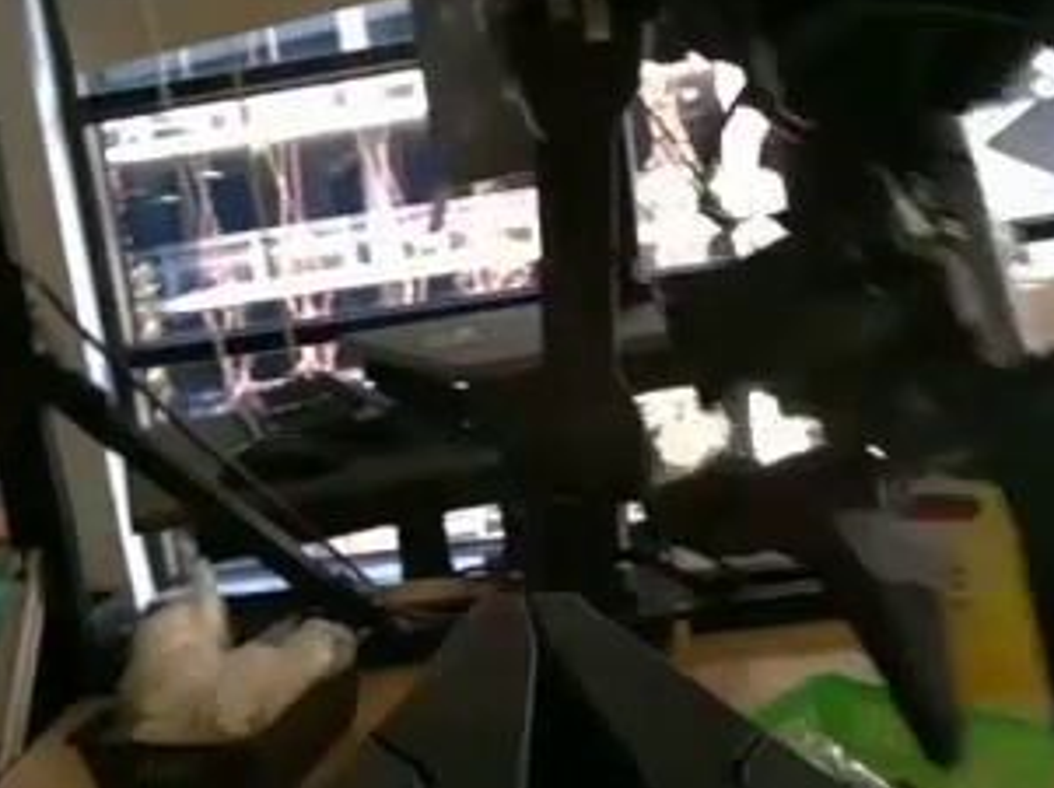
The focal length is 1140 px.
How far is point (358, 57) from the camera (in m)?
3.291
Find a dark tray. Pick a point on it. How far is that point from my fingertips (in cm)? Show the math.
Where the fingertips would meet: pixel (545, 631), depth ≈ 10.9 cm
Dark tray: pixel (176, 786), depth ≈ 56.9 cm
Ahead = object depth - fingertip depth = 56.9 - 10.9 = 46.0 cm
Right of the fingertips ≈ -14.0 cm
Down from the fingertips ≈ 15.6 cm
Straight-line distance = √(ahead² + right² + down²) = √(46.0² + (-14.0)² + 15.6²) = 50.6 cm
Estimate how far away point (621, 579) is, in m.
0.760
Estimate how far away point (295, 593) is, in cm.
77.9
